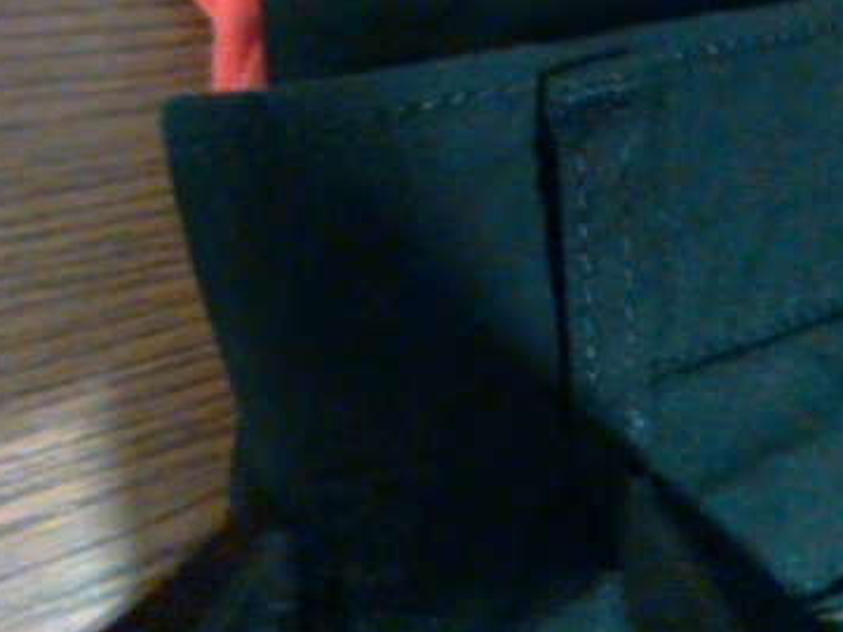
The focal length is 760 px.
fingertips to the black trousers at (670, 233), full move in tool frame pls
It's 26mm right, 31mm up and 16mm forward in the gripper's frame.

